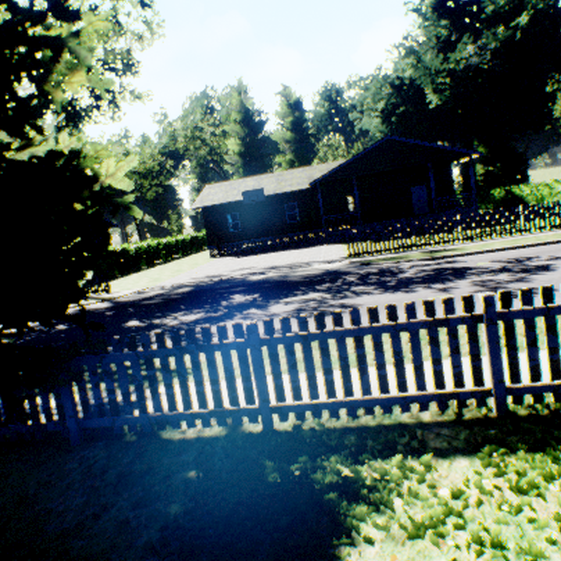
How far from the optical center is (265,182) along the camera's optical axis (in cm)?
3886

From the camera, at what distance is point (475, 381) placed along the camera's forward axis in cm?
500

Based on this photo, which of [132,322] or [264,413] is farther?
[132,322]

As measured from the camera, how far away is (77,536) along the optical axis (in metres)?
3.80

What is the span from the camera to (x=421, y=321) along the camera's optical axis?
4.91 metres

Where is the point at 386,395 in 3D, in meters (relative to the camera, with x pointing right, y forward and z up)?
(1.15, 5.10, -1.26)

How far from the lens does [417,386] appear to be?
5068 mm

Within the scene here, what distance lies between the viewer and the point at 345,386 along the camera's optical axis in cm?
516

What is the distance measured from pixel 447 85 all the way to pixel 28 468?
1669 inches

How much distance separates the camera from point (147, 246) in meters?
41.6

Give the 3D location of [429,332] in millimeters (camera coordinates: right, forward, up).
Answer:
(1580, 4961, -547)

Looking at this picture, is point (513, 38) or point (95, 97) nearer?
point (95, 97)

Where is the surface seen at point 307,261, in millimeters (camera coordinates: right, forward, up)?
(1308, 23109, 1010)

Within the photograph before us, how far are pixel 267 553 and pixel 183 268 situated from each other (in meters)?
29.2

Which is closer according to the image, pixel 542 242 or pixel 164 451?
pixel 164 451

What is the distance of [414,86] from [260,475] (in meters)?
48.0

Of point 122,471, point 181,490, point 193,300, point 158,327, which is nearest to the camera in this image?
point 181,490

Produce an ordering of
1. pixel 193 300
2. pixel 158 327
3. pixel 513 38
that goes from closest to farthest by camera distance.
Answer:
pixel 158 327 < pixel 193 300 < pixel 513 38

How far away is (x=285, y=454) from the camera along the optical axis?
4573 millimetres

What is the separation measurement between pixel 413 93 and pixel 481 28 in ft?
27.1

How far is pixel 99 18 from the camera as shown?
17.8 feet

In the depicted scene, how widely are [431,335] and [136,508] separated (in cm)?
341

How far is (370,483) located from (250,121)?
229 ft
